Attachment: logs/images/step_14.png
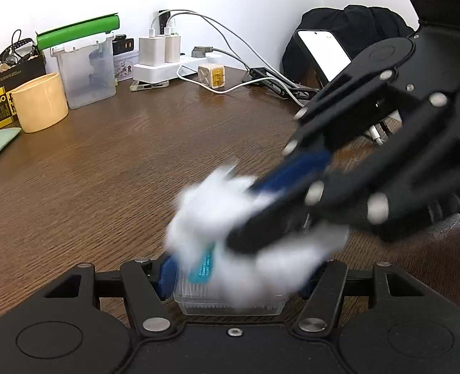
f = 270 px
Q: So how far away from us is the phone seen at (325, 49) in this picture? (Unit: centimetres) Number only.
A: 28.6
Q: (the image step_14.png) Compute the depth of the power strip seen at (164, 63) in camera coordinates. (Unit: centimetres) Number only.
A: 43.3
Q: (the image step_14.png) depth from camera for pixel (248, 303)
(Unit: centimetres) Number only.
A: 11.8
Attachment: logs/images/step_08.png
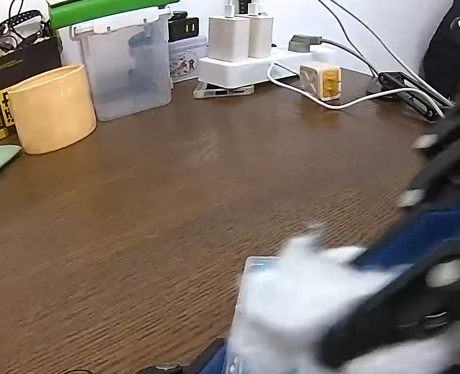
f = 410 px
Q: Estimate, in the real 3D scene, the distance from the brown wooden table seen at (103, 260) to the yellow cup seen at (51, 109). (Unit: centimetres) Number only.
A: 22.3
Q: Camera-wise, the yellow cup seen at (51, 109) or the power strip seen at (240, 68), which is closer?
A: yellow cup
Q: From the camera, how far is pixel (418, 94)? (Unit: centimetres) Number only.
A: 37.2
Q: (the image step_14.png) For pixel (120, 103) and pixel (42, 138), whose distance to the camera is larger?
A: pixel (120, 103)
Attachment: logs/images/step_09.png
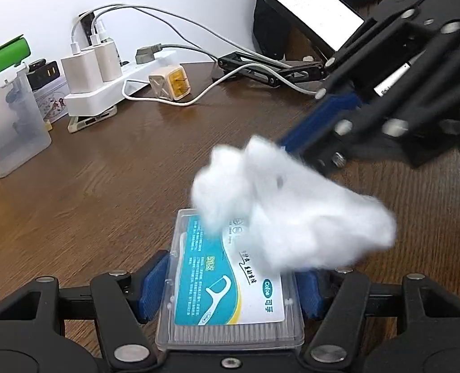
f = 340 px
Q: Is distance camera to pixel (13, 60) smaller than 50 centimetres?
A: Yep
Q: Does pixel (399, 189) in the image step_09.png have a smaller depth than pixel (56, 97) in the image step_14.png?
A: Yep
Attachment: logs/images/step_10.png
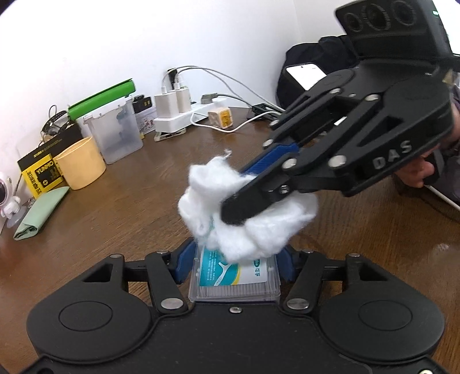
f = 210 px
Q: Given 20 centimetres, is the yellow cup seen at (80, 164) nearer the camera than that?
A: Nope
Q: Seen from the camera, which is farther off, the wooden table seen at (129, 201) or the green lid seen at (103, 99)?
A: green lid
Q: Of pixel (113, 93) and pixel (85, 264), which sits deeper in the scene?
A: pixel (113, 93)
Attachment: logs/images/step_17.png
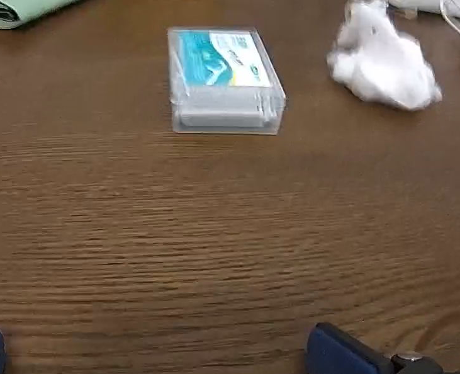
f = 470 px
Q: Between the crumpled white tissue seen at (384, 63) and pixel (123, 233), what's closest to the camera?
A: pixel (123, 233)
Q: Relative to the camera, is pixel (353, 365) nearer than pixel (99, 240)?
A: Yep
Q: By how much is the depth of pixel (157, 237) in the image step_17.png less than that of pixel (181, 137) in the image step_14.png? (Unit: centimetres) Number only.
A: 10.7
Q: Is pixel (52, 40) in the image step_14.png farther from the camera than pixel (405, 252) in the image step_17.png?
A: Yep
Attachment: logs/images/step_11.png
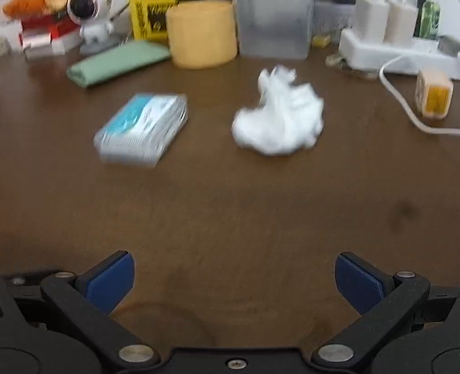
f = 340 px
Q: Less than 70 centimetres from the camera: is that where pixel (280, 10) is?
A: Yep
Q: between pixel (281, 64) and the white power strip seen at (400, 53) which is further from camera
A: pixel (281, 64)
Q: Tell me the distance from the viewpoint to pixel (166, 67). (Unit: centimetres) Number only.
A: 42.7
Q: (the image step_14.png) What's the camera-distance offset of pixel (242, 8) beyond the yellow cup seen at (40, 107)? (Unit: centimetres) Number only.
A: 36.7
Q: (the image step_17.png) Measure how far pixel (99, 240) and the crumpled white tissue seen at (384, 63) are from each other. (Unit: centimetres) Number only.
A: 19.7
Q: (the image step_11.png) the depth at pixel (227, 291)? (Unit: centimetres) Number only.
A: 17.6
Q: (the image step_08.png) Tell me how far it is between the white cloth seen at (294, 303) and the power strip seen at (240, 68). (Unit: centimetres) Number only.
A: 39.2
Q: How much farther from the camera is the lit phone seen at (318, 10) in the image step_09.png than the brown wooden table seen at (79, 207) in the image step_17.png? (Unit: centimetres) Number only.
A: 7.2
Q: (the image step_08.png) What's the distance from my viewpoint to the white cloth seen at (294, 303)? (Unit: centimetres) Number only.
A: 10.5
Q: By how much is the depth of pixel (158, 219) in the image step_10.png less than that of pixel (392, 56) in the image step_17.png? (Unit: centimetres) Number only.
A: 5.3
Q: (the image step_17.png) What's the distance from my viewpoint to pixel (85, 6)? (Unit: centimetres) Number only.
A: 34.8
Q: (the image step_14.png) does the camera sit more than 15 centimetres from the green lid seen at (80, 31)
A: Yep
